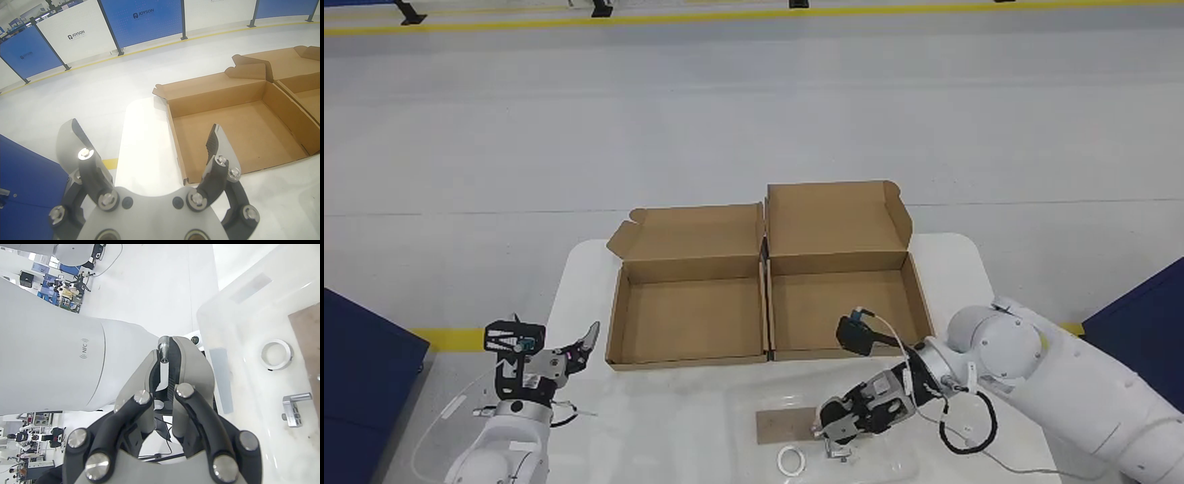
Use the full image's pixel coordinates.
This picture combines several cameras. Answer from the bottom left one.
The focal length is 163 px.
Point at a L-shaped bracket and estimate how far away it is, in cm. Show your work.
Position in the image: (293, 407)
Endpoints: (295, 427), (297, 394)
Span in pixels = sqrt((297 - 295)^2 + (427 - 394)^2) = 33 px
Real span: about 4.6 cm
Depth = focal length * real span / span in pixels = 163 * 4.6 / 33 = 22.7 cm
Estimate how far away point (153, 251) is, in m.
2.151
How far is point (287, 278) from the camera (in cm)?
27.4
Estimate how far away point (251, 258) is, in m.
0.328
